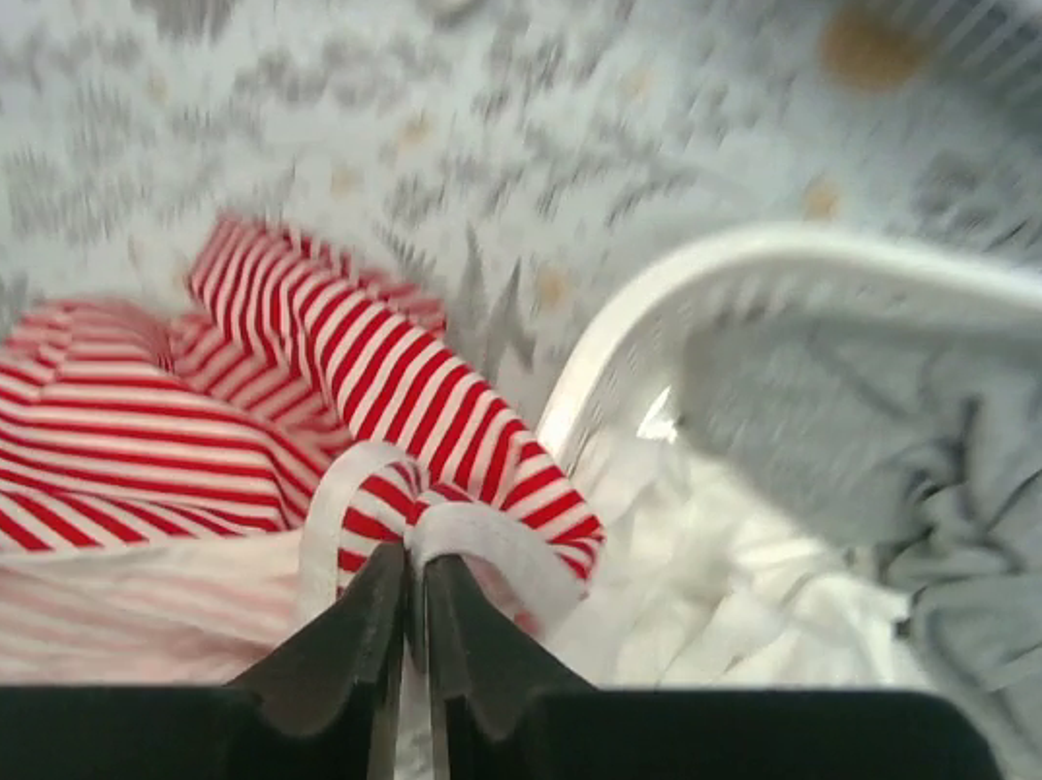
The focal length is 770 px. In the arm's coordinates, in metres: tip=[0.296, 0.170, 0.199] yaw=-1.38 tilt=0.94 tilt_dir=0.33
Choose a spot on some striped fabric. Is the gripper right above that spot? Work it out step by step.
Striped fabric: at (125, 433)
Spot straight below the gripper: (414, 560)
Offset right in the image: about -0.138 m
Offset up in the image: about 0.039 m
Image right, in the arm's axes = (cos(yaw), sin(yaw)) = (cos(-1.38), sin(-1.38)) = (0.190, -0.982)
Image up, in the arm's axes = (-sin(yaw), cos(yaw)) = (0.982, 0.190)
Move = offset right * image right + offset up * image up = -0.138 * (0.190, -0.982) + 0.039 * (0.982, 0.190) = (0.012, 0.143) m
Goal = tip + move = (0.296, 0.170) + (0.012, 0.143) = (0.308, 0.313) m
Length of the move = sqrt(0.012^2 + 0.143^2) = 0.144 m
Lined up (within 0.02 m)? 0.144 >= 0.02, so no
